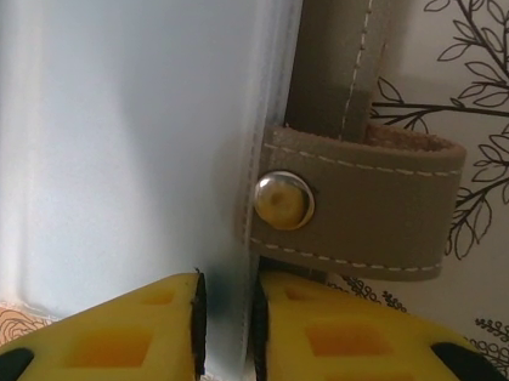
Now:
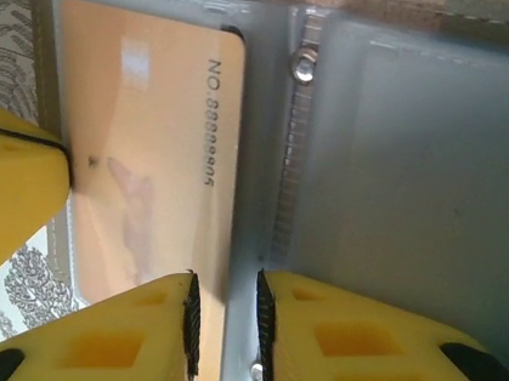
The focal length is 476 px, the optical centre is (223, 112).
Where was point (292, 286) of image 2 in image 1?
on the gripper
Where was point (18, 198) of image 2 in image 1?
out of view
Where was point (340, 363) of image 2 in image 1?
on the gripper
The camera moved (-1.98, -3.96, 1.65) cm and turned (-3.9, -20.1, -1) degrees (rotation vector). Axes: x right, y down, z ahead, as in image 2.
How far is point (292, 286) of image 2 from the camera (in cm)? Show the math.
Same point in image 1: it moves with the camera, so can't triangulate
Depth ≈ 8.1 cm
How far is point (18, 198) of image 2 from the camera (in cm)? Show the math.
Same point in image 1: out of view, so can't triangulate
Depth ≈ 10.9 cm
